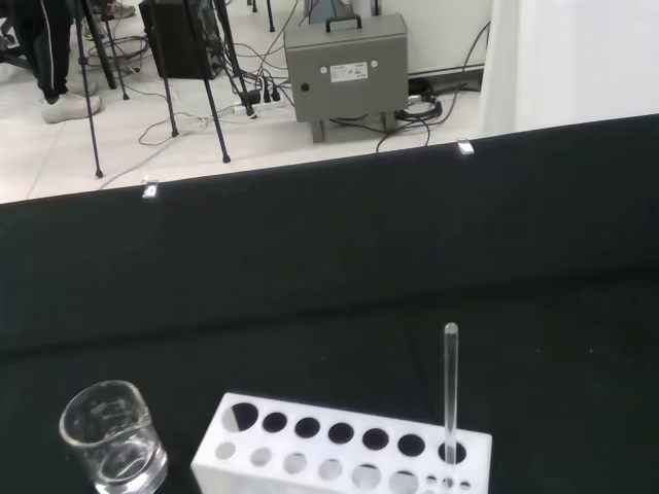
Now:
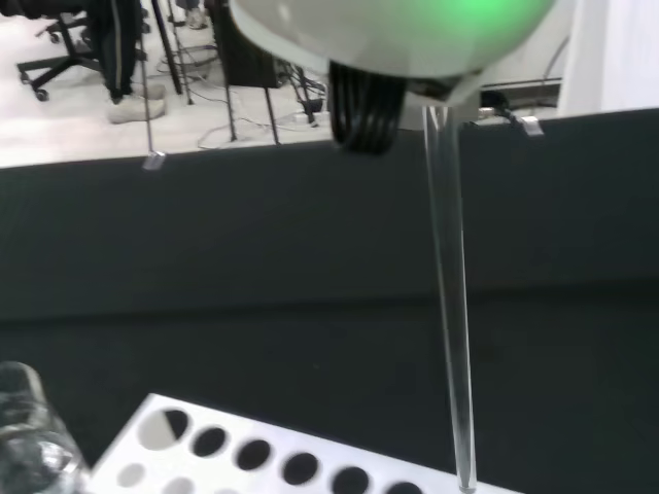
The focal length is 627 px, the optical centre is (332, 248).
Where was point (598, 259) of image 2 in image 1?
[521, 260]
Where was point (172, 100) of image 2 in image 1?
[106, 95]
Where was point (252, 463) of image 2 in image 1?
[309, 433]
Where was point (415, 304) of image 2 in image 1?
[390, 304]
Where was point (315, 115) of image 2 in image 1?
[254, 107]
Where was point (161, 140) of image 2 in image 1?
[101, 138]
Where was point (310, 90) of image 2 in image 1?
[246, 80]
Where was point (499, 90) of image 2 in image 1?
[424, 77]
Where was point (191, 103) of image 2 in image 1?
[126, 98]
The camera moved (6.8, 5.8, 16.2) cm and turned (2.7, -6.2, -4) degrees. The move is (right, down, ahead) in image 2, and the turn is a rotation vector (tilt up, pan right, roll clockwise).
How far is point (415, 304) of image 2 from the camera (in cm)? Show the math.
In image 1: (390, 304)
Lens distortion: small
With the camera's turn undone = (390, 304) rotated by (-2.7, 6.2, 4) degrees = (455, 341)
Parallax in x = 455 - 415 = 40 px
Pixels from centre = 455 - 332 = 123 px
Depth = (focal length * move right - pixels from centre * move ahead) / parallax = (627 * 6.8 - 123 * 16.2) / 40 = (4263.6 - 1992.6) / 40 = 2271 / 40 = 56.8 cm
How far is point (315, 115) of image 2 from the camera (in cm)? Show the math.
In image 1: (254, 107)
Lens distortion: small
With the camera's turn undone = (254, 107) rotated by (-2.7, 6.2, 4) degrees = (331, 136)
Parallax in y = 136 - 115 = 21 px
Pixels from centre = 136 - 248 = -112 px
Depth = (focal length * move down - pixels from centre * move ahead) / parallax = (627 * 5.8 - (-112) * 16.2) / 21 = (3636.6 - (-1814.4)) / 21 = 5451 / 21 = 259.6 cm
